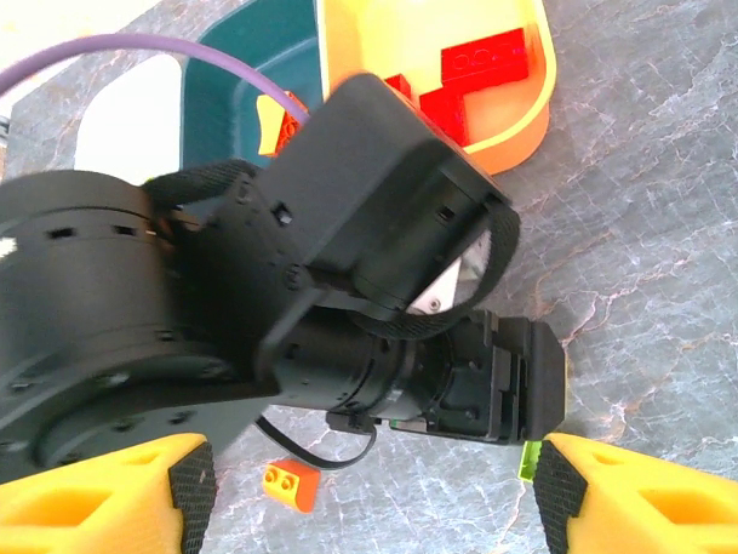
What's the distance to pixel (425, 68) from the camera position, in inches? 16.0
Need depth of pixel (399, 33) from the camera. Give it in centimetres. 42.7
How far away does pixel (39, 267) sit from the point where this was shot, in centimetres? 10.7
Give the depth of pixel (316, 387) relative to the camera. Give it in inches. 6.8
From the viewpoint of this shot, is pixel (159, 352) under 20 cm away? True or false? True
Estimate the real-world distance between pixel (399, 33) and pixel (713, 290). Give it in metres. 0.326
